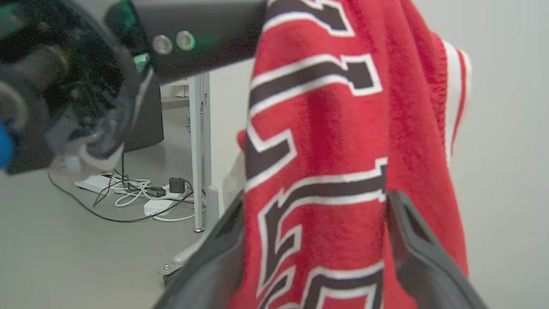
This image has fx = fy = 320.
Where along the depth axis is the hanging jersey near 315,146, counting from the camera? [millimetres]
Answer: 94 mm
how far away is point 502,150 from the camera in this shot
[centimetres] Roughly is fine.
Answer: 53 cm
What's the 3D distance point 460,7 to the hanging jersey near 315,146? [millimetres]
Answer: 592 mm
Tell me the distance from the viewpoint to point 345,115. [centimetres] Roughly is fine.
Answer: 9 cm
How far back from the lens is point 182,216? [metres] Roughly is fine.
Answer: 1.28 m
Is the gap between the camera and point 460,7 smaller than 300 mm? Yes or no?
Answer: No
